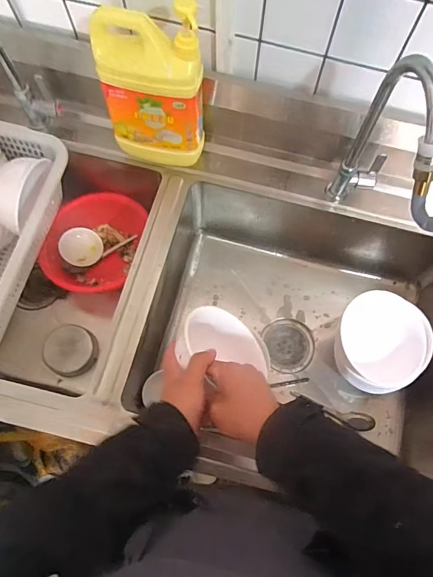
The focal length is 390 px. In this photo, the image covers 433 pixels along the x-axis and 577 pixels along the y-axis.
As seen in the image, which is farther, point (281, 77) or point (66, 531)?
point (281, 77)

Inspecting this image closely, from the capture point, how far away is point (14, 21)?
0.710 m

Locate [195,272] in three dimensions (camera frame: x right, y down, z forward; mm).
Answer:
(-45, -33, 854)

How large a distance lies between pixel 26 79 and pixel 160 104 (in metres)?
0.277

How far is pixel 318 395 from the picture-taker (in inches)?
30.20

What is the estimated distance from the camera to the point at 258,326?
0.824 metres

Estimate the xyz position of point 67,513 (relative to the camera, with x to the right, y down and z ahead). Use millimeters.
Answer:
(-137, 208, 353)

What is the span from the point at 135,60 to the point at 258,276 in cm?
46.4

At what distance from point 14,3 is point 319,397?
0.876 meters

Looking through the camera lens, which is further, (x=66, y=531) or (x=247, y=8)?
(x=247, y=8)

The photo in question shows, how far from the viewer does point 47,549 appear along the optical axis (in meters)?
0.333

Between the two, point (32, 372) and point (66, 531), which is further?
point (32, 372)

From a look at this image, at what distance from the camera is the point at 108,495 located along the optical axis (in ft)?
1.238

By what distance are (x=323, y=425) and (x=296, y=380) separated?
0.395 metres

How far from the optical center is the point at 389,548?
0.977 feet

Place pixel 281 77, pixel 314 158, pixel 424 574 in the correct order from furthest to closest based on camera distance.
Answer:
pixel 314 158 > pixel 281 77 > pixel 424 574

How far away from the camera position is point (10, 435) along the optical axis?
3.748 ft

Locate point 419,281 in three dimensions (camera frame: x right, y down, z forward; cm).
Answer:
(44.5, -1.4, 83.5)

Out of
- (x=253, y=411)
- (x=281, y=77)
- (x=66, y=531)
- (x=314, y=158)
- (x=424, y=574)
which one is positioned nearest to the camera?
(x=424, y=574)

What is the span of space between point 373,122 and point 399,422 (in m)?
0.540

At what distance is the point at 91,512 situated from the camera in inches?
14.36

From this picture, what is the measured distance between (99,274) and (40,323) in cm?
15.8

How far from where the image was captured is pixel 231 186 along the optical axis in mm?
731
